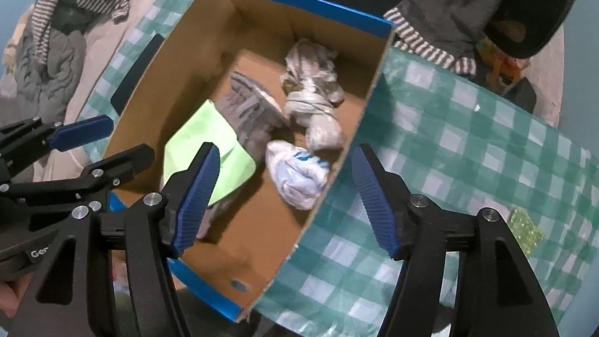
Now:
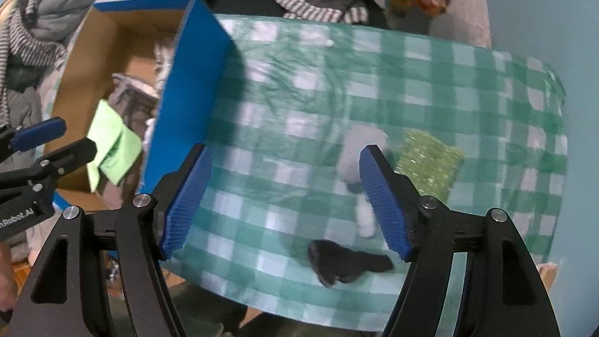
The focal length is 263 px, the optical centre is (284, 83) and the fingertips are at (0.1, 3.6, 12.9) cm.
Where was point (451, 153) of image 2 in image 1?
[536, 232]
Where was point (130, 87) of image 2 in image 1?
[263, 101]
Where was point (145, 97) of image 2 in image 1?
[277, 118]
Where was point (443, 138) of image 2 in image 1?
[533, 218]
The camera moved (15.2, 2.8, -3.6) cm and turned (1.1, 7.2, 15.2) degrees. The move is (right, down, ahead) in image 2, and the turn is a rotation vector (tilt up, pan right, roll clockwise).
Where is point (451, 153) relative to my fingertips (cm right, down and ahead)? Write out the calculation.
Match in image 1: (536, 232)
Lens distortion: too large to triangulate
Estimated depth ~ 24.9 cm
Right of the camera ~ 19.0 cm
Down from the camera ~ 8.0 cm
Offset = (right, down, depth) - fingertips = (19.0, 8.0, 24.9) - (0.1, 3.6, 12.9) = (18.9, 4.4, 12.0) cm
Between the fingers? no
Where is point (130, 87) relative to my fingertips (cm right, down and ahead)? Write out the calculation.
Match in image 1: (263, 101)
Lens distortion: too large to triangulate
Estimated depth ~ 30.2 cm
Right of the camera ~ -20.2 cm
Down from the camera ~ 0.5 cm
Offset = (right, down, depth) - fingertips = (-20.2, 0.5, 30.2) - (0.1, 3.6, 12.9) = (-20.3, -3.1, 17.3) cm
Between the fingers? no
